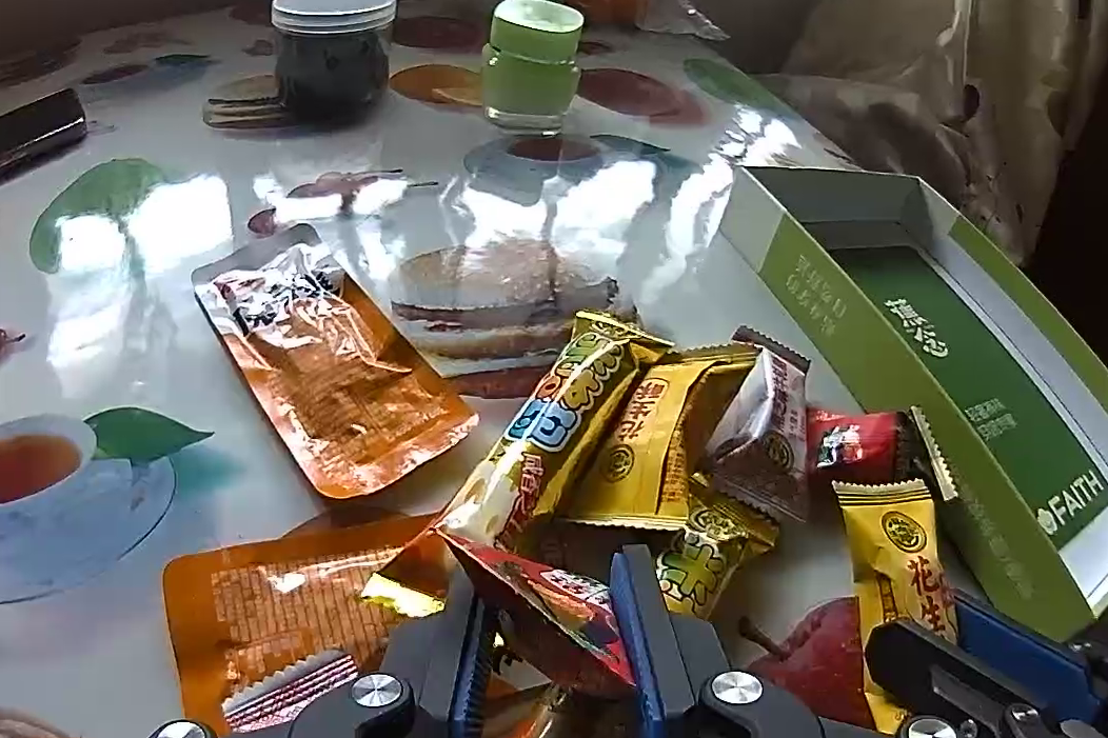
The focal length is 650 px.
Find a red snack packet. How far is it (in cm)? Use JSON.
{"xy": [554, 614], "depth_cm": 10.3}
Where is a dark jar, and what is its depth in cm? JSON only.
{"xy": [332, 30], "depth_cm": 28.2}
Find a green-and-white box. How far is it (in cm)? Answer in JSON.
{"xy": [899, 291], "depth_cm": 29.8}
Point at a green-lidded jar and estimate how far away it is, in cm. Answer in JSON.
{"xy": [531, 77], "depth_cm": 31.2}
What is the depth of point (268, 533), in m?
0.16
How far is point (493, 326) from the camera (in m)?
0.23
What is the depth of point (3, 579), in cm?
13.2
